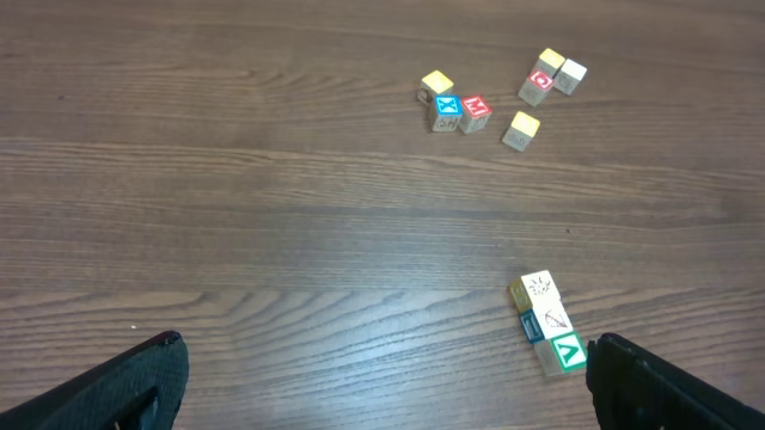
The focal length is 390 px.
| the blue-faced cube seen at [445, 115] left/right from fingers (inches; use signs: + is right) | +2.8 |
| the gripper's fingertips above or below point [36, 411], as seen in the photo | above |
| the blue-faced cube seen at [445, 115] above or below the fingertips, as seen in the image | above |
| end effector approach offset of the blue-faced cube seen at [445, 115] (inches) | 15.3 |
